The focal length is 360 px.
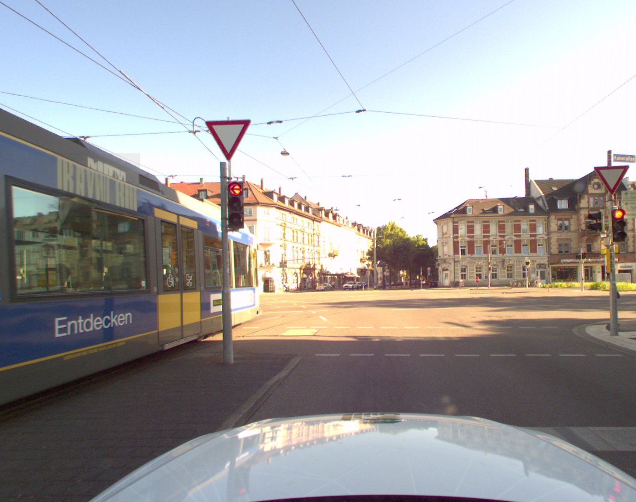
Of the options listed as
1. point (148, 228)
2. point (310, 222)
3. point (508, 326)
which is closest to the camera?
point (148, 228)

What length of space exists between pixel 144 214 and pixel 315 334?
4912 millimetres

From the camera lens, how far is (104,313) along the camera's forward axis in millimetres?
5240

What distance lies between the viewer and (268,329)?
35.4 ft

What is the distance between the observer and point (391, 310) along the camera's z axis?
15702 mm

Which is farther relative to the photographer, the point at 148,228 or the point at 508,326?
the point at 508,326

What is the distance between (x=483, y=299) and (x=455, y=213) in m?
38.3

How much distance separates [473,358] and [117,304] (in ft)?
19.4

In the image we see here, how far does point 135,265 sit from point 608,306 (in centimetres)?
1840

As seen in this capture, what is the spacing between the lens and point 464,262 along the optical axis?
5462 centimetres

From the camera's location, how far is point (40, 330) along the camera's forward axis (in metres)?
4.30

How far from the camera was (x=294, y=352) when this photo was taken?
23.8 feet

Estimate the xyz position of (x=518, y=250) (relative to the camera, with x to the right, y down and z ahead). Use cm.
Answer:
(3220, -18, 5354)

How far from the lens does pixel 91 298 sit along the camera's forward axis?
5.05 meters

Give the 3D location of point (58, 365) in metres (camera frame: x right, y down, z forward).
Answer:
(-2.89, 1.30, 4.44)

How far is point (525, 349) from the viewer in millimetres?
6781

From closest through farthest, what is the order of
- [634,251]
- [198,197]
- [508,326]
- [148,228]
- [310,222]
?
[148,228], [198,197], [508,326], [634,251], [310,222]

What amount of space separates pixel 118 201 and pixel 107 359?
2.23 metres

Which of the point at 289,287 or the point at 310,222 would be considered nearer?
the point at 289,287

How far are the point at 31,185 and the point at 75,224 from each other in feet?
13.3

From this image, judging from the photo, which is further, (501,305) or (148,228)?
(501,305)

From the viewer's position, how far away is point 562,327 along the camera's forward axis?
31.1 feet

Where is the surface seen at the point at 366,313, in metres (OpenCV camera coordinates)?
(2.09, 2.58, 14.63)
